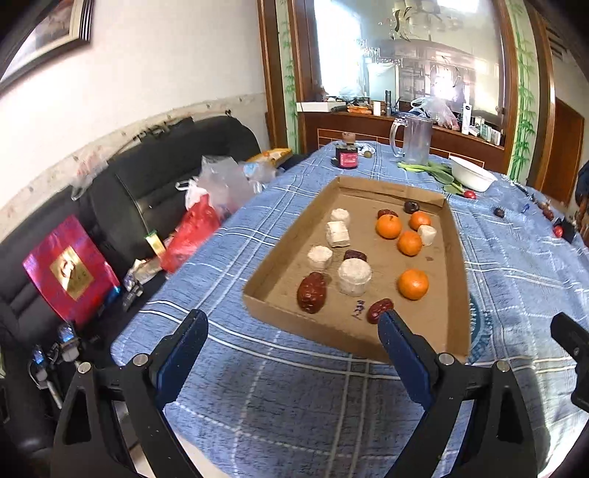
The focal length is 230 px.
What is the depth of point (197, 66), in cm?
98.9
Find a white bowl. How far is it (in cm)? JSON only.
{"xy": [471, 175], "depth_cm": 39.5}
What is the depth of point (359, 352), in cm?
16.6
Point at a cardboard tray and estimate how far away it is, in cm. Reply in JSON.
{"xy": [440, 317], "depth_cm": 18.8}
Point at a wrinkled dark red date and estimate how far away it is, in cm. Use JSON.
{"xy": [311, 294], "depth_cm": 20.2}
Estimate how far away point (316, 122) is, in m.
1.21
